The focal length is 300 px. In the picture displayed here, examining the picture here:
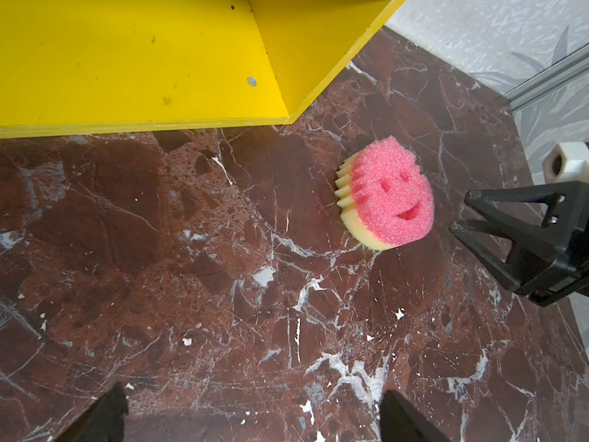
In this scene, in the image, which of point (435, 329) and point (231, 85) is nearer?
point (231, 85)

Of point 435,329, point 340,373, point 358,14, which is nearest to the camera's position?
point 358,14

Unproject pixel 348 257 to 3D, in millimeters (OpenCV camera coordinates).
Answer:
(51, 34, 310)

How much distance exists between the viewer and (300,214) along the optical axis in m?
0.290

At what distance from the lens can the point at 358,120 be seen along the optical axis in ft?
1.266

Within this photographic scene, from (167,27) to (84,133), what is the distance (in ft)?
0.382

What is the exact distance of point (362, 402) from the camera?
26.7 cm

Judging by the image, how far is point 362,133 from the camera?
0.383 meters

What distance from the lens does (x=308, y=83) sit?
0.281 meters

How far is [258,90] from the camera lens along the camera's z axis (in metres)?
0.290

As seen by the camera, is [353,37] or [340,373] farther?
[340,373]

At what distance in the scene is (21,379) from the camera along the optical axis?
0.143 meters

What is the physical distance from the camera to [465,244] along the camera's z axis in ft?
1.133

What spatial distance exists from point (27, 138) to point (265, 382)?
228mm

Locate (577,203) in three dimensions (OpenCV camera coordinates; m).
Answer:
(0.221, -0.012, 0.278)

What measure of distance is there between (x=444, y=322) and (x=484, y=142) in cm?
33.7

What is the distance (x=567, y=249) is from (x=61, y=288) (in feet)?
1.213
